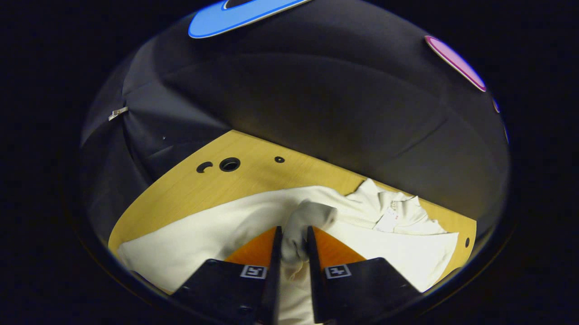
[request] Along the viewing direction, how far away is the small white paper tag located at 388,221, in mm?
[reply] 216 mm
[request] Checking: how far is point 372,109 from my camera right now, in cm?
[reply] 17.2 cm
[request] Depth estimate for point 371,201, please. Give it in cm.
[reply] 25.3 cm
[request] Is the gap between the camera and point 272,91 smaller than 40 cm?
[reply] yep
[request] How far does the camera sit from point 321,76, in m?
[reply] 0.165 m
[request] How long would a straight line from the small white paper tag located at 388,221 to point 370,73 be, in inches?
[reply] 11.2 in
